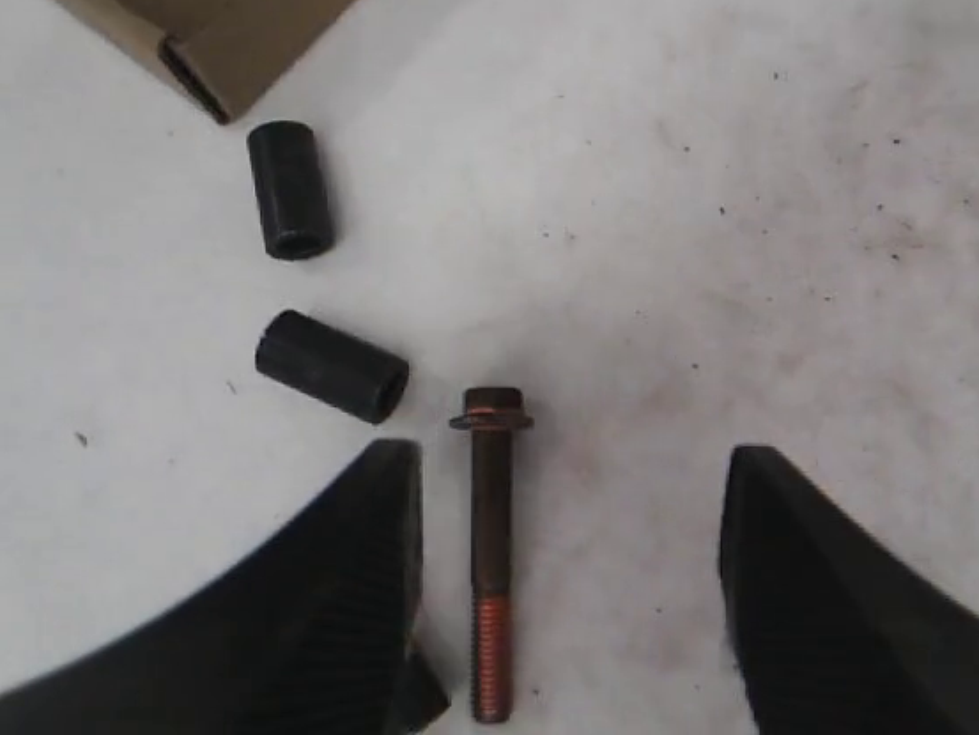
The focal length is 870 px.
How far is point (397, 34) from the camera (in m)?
0.262
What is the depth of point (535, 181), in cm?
24.3
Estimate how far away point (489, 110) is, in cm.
25.1
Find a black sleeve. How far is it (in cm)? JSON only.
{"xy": [335, 365], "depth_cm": 21.2}
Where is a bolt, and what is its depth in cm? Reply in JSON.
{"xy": [491, 576], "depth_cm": 20.0}
